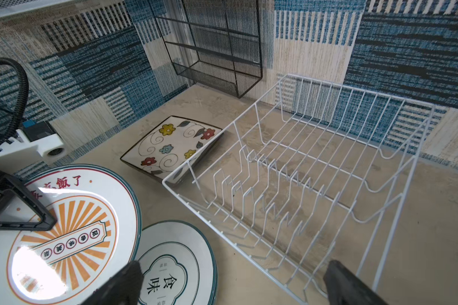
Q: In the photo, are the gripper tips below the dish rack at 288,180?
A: yes
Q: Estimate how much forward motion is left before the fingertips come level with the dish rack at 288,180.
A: 12.7 in
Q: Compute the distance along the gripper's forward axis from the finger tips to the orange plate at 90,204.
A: 6.2 in
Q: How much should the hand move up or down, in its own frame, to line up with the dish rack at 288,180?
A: down: 5.6 in
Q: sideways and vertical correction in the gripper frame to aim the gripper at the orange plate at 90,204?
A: left: 7.9 in; down: 3.1 in
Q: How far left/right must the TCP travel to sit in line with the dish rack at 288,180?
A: right: 5.3 in
